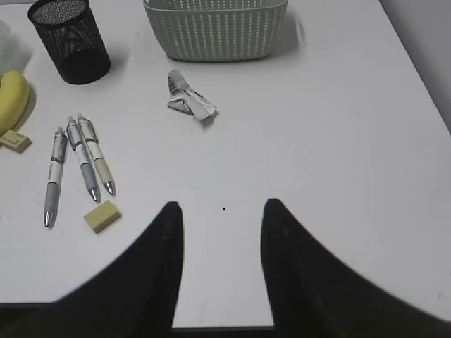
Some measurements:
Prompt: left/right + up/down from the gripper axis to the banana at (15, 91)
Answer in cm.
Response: 26.3 to the left and 3.7 down

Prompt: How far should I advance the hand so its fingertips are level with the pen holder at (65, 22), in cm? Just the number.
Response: 36.2

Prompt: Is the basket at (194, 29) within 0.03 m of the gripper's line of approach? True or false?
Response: False

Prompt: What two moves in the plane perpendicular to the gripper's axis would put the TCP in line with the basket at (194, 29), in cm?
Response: 3.0 to the left and 3.6 up

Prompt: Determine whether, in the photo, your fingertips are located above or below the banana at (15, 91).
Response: Below

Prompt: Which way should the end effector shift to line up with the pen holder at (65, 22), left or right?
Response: left

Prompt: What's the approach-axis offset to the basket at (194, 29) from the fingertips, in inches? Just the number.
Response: 15.3

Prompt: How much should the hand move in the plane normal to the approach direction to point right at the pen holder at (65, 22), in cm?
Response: 18.6 to the left and 4.5 up

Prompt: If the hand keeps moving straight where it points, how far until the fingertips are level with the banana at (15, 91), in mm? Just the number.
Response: 354

